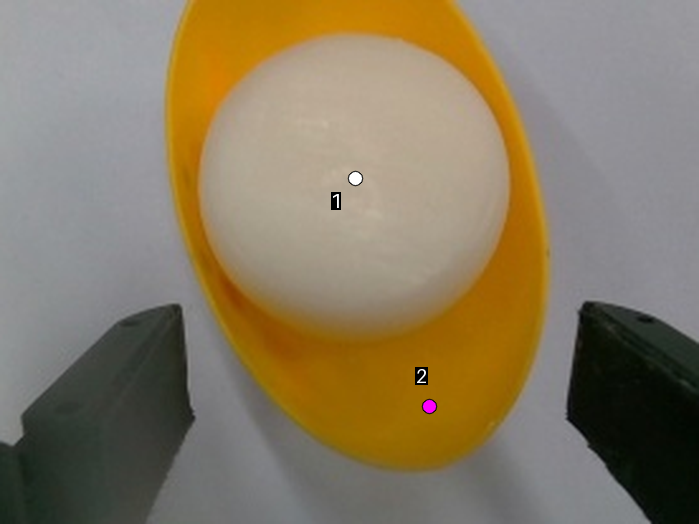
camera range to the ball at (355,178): 101 mm
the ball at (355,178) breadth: 60 mm
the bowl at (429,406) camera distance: 113 mm
